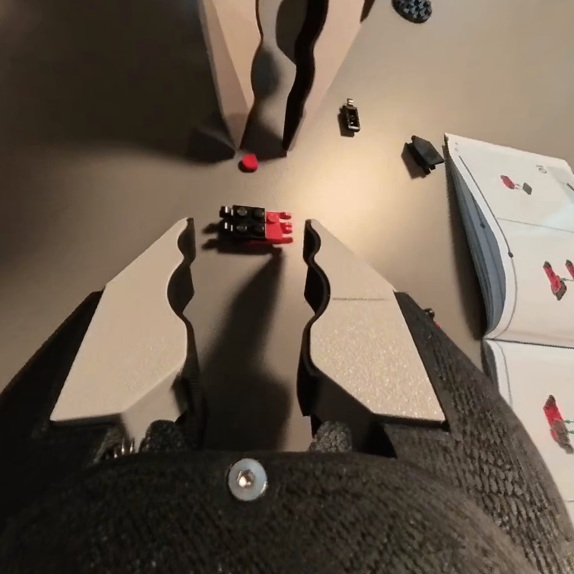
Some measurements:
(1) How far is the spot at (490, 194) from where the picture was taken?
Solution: Looks like 20.4cm.
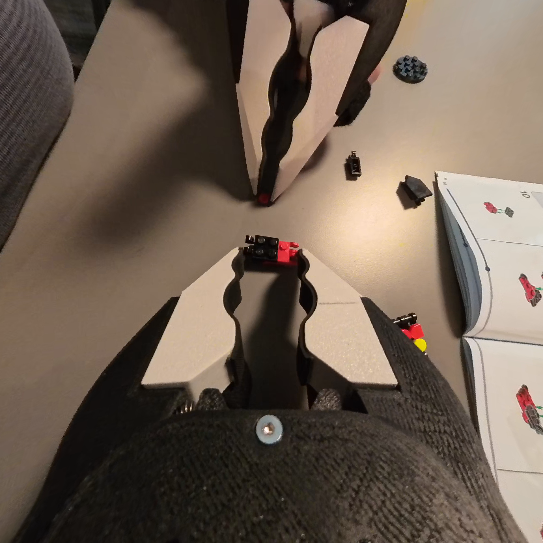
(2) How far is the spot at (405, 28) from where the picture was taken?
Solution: Looks like 24.6cm.
